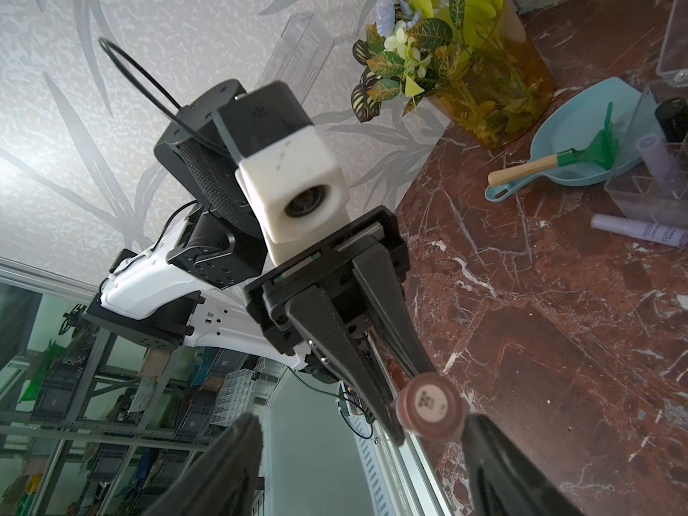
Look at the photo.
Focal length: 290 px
[request] What left-right and up-down translation of the end effector aligns it with the green toy rake, leaving depth alone?
[reply] Move 293mm right and 32mm up to align with the green toy rake.
[request] Quick one: lateral offset from the jaws to the lilac lipstick?
[reply] 290mm right.
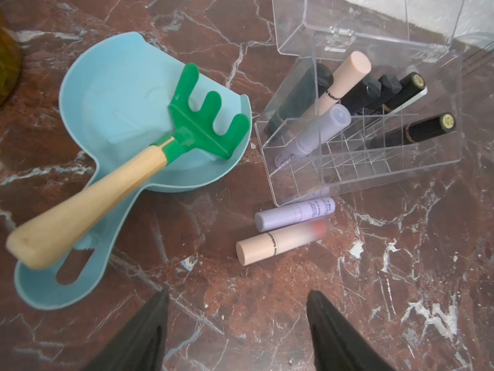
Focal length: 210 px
[request] Quick one: lateral offset from the jaws to the lilac tube located at (294, 213)?
[reply] 53mm right.
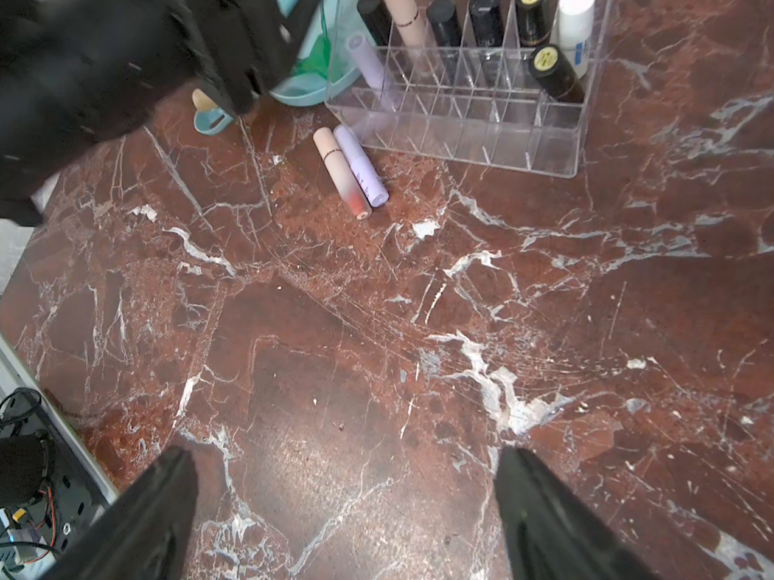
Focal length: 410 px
[request] Quick one: lateral offset from the jaws to the lilac tube located at (364, 64)?
[reply] 13mm right.
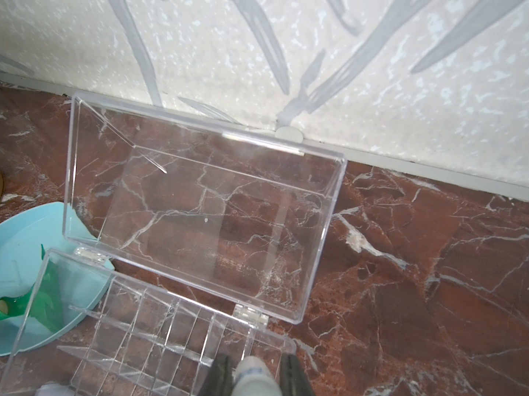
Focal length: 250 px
[request] Quick one: lateral offset from the jaws to the organizer located at (30, 306)?
[reply] 213mm left.
